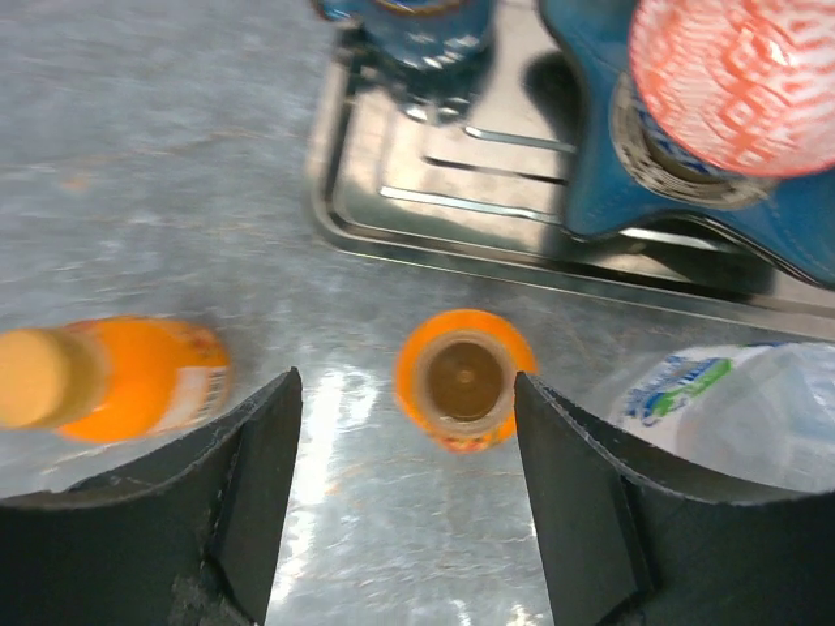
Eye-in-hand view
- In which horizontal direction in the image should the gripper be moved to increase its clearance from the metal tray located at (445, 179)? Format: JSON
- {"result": "left"}
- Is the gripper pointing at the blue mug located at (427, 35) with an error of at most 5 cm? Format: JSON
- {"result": true}
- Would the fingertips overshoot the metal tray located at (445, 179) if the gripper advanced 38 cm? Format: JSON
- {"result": true}
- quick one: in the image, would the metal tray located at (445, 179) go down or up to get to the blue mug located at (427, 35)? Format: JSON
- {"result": "up"}
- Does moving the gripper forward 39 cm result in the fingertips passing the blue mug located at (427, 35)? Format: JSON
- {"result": true}
